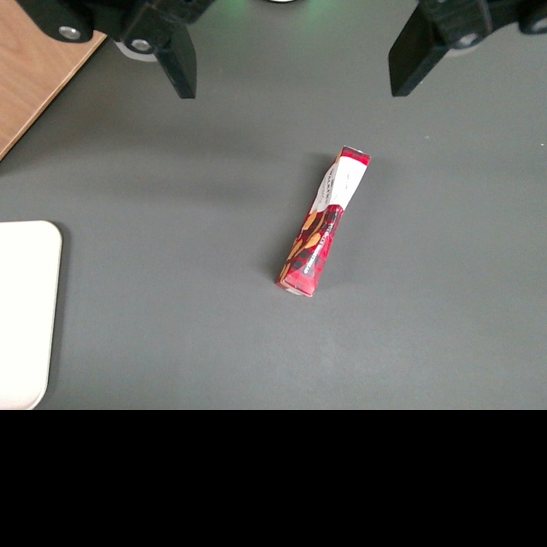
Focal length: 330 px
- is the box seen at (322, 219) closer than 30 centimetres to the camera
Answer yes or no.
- No.
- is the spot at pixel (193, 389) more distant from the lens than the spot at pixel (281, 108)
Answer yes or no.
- No.
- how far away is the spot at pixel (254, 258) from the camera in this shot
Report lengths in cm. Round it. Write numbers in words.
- Fifty-two centimetres.
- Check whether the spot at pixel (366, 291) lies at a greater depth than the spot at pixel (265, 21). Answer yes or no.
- No.
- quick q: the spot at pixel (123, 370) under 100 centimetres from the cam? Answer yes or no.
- Yes.
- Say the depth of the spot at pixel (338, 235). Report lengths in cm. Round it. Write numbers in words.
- Fifty-three centimetres.
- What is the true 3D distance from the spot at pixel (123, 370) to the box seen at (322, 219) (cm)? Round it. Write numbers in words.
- Thirty-five centimetres.
